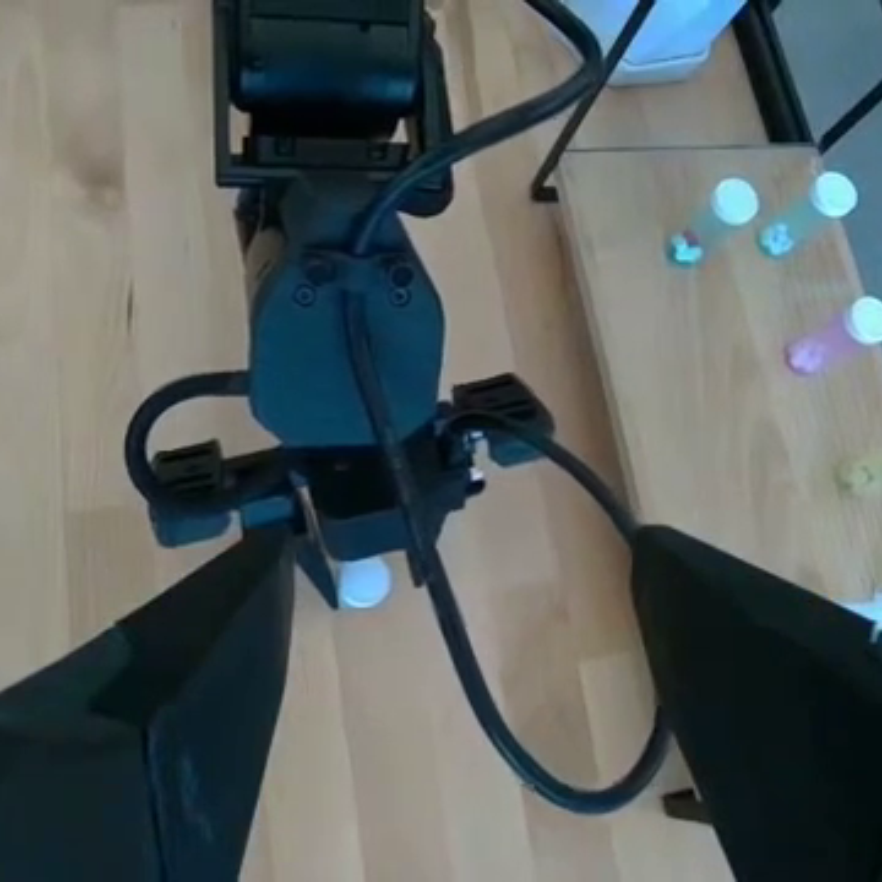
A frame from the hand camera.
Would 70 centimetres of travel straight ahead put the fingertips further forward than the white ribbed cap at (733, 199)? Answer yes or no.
yes
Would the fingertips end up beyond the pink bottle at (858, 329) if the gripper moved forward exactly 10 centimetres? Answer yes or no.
no
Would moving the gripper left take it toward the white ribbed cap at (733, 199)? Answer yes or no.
no
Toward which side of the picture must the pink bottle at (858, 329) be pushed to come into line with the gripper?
left
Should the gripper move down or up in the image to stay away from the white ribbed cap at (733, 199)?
down
